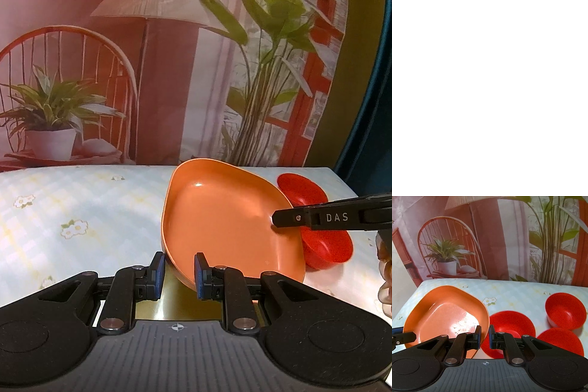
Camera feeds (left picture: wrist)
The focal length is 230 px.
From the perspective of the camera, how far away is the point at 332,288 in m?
0.300

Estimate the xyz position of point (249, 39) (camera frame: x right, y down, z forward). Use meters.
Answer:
(0.127, -0.353, 0.411)

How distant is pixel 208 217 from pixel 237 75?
0.406 meters

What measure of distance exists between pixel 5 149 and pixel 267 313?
2.204 ft

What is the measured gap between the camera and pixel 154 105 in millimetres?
483

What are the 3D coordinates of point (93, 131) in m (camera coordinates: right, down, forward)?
(-0.242, -0.156, 0.484)

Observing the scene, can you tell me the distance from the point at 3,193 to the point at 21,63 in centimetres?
29.6

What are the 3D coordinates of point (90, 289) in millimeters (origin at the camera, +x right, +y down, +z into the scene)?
(-42, 38, 78)

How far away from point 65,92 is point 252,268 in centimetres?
50.1

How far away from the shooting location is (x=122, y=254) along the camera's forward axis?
0.981 feet

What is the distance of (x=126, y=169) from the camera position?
470 millimetres

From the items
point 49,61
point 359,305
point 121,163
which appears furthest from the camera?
point 121,163

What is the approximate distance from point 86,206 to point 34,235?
105mm

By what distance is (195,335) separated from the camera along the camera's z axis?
2.19 inches

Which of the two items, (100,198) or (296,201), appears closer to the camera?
(100,198)

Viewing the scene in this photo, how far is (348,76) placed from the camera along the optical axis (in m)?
0.510

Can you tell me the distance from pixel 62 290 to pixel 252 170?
538 mm

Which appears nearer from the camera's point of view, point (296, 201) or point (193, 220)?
point (193, 220)

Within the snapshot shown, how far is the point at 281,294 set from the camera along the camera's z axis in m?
0.075

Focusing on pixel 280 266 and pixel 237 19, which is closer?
pixel 280 266

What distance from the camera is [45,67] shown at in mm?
352

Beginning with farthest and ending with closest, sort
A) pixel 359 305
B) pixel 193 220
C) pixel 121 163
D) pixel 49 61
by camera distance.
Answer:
pixel 121 163 > pixel 49 61 > pixel 359 305 > pixel 193 220

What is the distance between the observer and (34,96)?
0.384 m
